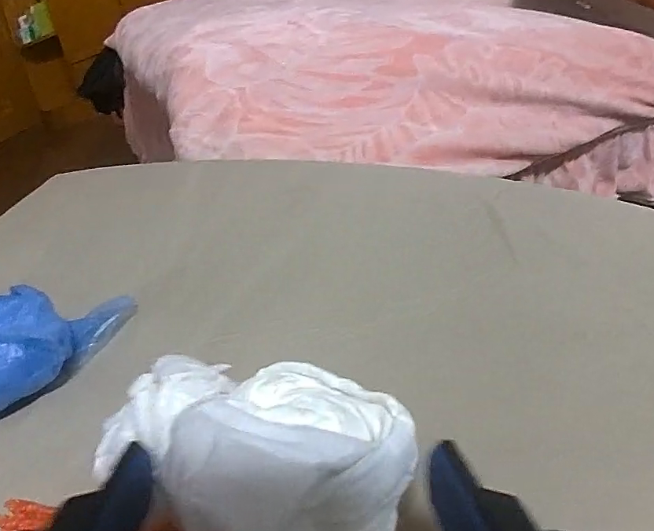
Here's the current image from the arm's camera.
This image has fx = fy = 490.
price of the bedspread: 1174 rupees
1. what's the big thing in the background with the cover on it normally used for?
sleeping or resting
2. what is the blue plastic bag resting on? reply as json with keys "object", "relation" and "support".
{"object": "blue plastic bag", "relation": "on", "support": "table"}
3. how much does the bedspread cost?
the bedspread costs 1174 rupees.
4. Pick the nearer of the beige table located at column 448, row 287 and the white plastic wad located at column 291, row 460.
the white plastic wad
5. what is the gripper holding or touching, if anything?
it's hard to tell if it's touching anything, but a bundled white bag-like thing sits between its two dark fingers.
